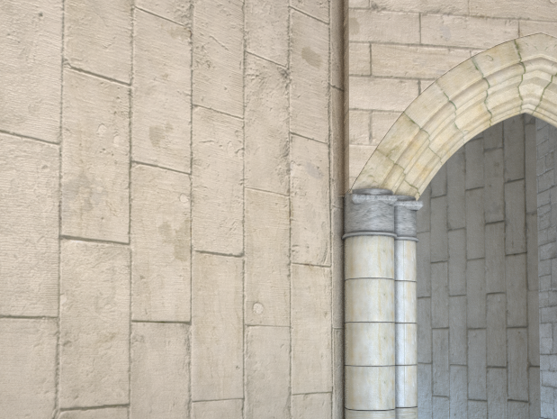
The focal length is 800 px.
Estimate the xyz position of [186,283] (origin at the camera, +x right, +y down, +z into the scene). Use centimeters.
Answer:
(-41, 33, 360)

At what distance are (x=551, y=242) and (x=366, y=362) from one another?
3214 millimetres

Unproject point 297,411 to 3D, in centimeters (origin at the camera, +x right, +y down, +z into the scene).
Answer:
(9, 103, 402)

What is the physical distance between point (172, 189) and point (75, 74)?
0.63 meters

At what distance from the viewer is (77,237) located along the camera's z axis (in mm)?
3232

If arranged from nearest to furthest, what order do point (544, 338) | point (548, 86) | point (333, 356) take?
point (333, 356)
point (548, 86)
point (544, 338)

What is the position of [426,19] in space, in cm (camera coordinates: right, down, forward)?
(82, -104, 451)

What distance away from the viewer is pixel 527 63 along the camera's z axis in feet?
14.8

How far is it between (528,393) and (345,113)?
367 centimetres

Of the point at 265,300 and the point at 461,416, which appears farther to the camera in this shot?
the point at 461,416

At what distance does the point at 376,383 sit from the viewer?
409cm

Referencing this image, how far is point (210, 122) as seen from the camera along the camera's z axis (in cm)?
382

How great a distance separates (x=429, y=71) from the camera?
4458 millimetres

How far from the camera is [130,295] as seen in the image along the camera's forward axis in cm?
338

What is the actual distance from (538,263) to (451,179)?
1417mm

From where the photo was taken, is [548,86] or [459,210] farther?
[459,210]

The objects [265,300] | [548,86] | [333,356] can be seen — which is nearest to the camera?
[265,300]

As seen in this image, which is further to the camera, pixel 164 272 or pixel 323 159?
pixel 323 159

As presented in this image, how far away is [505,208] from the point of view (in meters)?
7.33

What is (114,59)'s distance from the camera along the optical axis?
347 centimetres

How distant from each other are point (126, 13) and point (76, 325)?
4.42 feet

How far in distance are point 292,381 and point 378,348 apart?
0.49 meters

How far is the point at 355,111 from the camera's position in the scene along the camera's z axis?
4.39 metres
